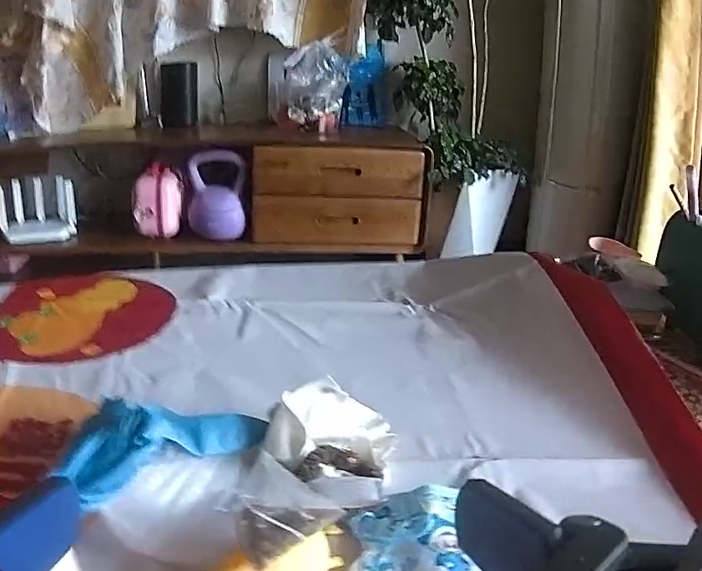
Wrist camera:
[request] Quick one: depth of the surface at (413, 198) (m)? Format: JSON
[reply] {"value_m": 1.843}
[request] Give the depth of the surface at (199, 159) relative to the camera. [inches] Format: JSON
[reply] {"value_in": 70.2}
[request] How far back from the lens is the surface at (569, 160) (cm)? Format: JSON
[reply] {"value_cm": 182.6}
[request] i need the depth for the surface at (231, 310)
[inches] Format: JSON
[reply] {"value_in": 25.3}
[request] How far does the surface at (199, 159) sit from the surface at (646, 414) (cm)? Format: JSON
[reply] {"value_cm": 155.7}
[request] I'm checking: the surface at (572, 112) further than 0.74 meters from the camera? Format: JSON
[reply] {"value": true}
